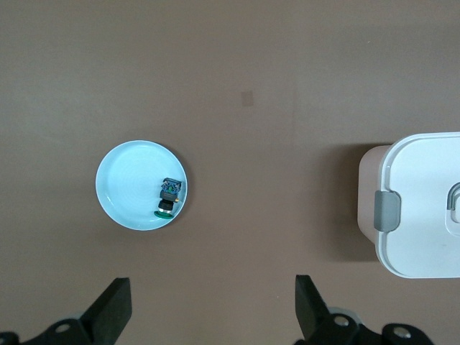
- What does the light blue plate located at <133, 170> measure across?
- 7.3in
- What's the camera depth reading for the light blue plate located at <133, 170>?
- 22.4in
